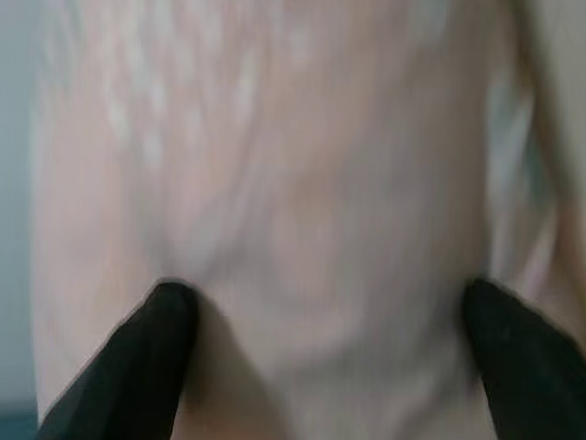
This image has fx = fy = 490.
[INFO] the spot at pixel (452, 432) camera distance (mm): 95
[INFO] the spot at pixel (293, 411) z distance from camera (mm): 97
[INFO] the spot at pixel (360, 146) z-depth (mm): 91
